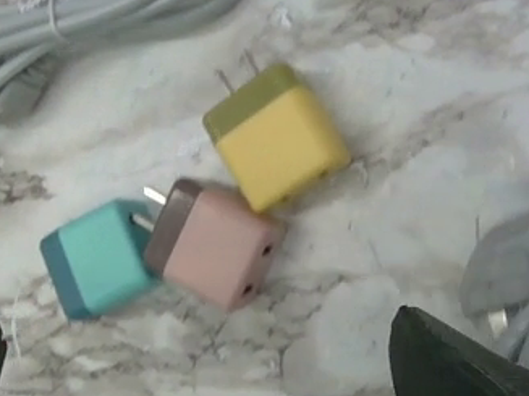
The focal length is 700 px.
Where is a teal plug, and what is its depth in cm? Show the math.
Pixel: (94, 246)
Endpoints: (87, 212), (122, 304)
Apparent size = √((122 - 87)² + (304 - 212)²) = 98 px
Actual size ≈ 4.2 cm
Depth = focal length × actual size / apparent size = 700 × 4.2 / 98 = 30.0 cm
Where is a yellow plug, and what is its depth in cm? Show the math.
Pixel: (270, 130)
Endpoints: (246, 85), (303, 186)
Apparent size = √((303 - 246)² + (186 - 85)²) = 116 px
Actual size ≈ 4.5 cm
Depth = focal length × actual size / apparent size = 700 × 4.5 / 116 = 27.2 cm
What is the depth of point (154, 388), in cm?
31.9
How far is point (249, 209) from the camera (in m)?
0.275
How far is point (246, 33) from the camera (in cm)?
29.5
